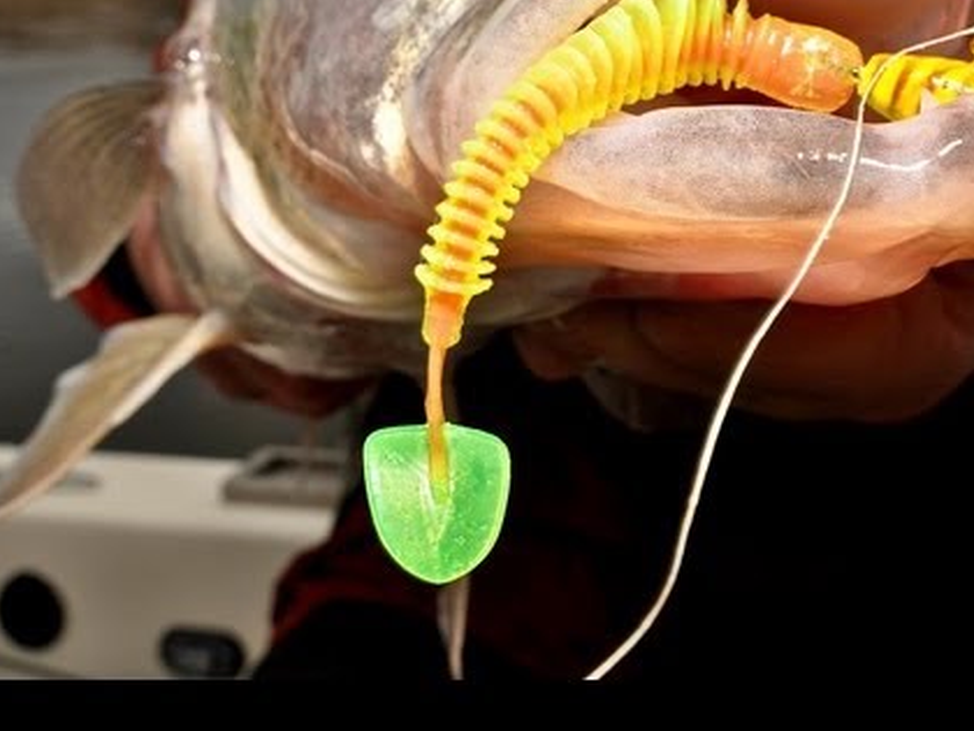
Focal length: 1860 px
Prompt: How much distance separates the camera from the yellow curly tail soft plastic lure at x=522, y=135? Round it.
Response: 28 centimeters

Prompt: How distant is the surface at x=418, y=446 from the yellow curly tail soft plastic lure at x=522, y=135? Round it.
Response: 5 centimeters

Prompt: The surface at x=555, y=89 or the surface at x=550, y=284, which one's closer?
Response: The surface at x=555, y=89

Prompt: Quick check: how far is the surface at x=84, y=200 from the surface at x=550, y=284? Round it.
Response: 15 centimeters

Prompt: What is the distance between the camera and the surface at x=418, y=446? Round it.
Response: 29 centimeters

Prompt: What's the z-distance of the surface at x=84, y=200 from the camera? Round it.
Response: 48 centimeters

